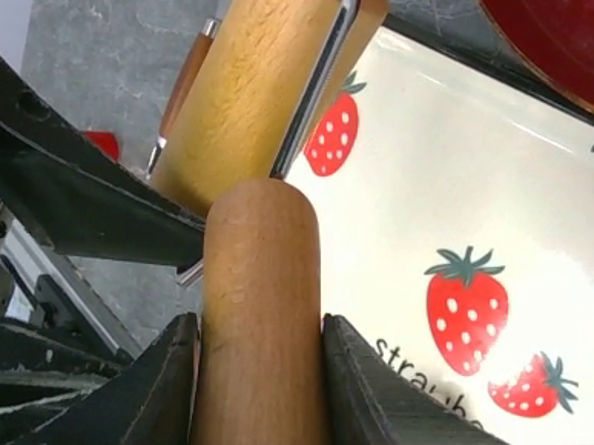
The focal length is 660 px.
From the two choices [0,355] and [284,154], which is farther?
[284,154]

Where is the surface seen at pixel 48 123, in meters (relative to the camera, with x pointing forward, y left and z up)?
(0.185, 0.070, 0.028)

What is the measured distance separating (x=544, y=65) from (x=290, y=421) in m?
0.227

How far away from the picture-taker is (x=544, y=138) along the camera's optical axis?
12.07 inches

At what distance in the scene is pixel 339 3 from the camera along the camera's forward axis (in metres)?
0.174

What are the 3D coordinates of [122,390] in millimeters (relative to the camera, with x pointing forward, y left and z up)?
(97, 26, -25)

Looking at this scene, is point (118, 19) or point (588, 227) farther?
point (118, 19)

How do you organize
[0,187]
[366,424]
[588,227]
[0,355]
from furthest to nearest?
1. [588,227]
2. [0,187]
3. [0,355]
4. [366,424]

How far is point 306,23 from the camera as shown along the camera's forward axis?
17.6cm

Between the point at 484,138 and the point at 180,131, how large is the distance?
0.586 ft

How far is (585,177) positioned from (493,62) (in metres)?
0.072

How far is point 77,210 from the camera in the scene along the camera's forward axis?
0.202 m

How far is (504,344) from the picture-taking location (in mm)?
323

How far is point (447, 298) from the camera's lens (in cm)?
34.4

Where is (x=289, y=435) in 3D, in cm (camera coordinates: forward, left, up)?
(11.1, 0.1, -3.6)

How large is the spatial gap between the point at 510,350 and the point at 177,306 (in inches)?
10.86

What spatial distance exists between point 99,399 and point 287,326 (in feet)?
0.148

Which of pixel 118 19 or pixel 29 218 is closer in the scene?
pixel 29 218

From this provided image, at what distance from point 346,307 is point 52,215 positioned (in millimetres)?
220

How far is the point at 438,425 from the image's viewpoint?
0.278ft

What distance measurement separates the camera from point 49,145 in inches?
7.14

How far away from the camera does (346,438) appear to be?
0.098m

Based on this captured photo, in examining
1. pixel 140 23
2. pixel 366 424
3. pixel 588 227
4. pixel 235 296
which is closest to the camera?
pixel 366 424
